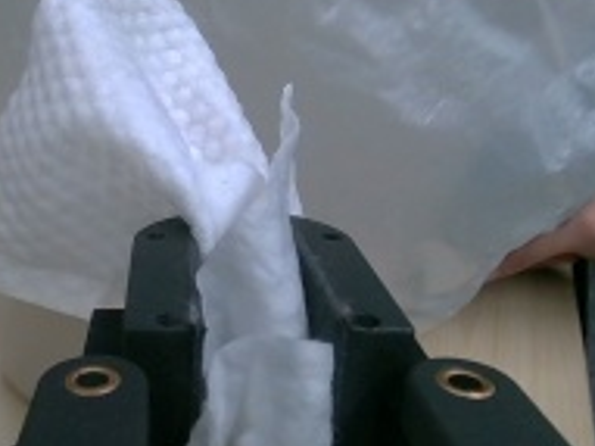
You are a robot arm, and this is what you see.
Query: Depth of the towel at [126, 120] from the viewer? No need to be exact.
Result: 4 inches.
Query: Tell me the distance between the spot at pixel [443, 232] and the spot at pixel [257, 269]. No need to be exact.
Result: 5 inches.
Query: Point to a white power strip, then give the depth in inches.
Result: I can't find the white power strip in this picture.
Query: What is the depth value of the spot at pixel [428, 223]? No need to be exact.
Result: 8 inches.
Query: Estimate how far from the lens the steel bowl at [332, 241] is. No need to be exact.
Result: There isn't a steel bowl in this view.
